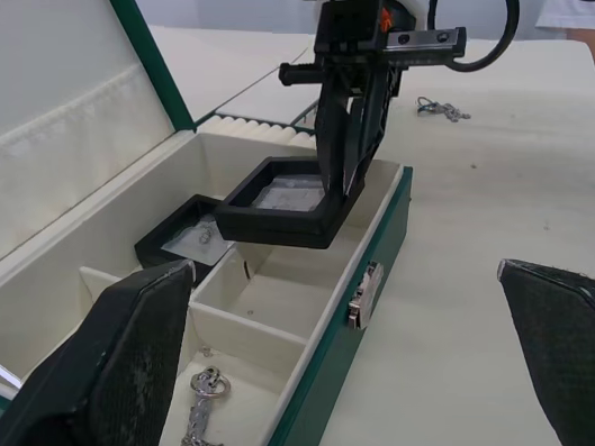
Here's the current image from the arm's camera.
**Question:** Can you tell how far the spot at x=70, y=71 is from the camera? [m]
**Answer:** approx. 0.28 m

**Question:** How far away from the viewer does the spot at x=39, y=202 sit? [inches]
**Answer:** approx. 10 in

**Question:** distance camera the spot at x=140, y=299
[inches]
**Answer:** approx. 3 in

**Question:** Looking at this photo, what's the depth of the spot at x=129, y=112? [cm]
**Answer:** approx. 32 cm

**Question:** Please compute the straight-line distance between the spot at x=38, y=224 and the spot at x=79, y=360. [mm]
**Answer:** approx. 233 mm

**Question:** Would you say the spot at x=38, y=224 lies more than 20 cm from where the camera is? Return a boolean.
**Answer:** true

